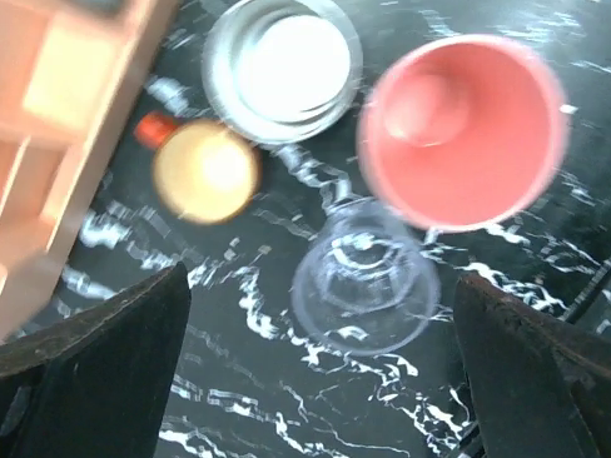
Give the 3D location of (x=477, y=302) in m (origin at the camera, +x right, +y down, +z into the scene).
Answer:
(0.044, 0.019, 0.124)

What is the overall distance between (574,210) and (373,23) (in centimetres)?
19.5

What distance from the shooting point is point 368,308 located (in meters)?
0.388

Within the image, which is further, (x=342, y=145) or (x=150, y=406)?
(x=342, y=145)

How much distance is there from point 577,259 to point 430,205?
186 mm

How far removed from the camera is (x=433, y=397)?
41.7 cm

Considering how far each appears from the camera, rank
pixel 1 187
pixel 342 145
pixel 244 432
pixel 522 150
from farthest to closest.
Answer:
pixel 244 432
pixel 1 187
pixel 342 145
pixel 522 150

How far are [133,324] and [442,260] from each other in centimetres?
29.8

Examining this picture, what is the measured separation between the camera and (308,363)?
0.417 m

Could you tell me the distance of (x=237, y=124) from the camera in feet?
0.884

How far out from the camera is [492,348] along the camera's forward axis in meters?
0.112

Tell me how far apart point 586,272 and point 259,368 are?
273 mm

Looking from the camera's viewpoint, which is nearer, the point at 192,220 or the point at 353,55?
the point at 353,55

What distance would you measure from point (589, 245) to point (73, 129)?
0.377m

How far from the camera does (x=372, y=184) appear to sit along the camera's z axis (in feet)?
1.169

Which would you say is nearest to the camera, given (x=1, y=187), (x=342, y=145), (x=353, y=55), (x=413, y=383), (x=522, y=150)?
(x=522, y=150)

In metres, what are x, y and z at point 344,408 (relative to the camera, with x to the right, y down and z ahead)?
(0.035, 0.157, 0.430)

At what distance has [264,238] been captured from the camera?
1.249 ft

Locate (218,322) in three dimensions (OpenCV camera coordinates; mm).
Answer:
(-72, 77, 412)

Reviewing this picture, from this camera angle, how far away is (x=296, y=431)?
445mm

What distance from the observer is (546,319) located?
0.330 feet

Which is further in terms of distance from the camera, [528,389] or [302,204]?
[302,204]

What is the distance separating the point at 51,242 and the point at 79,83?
0.114m
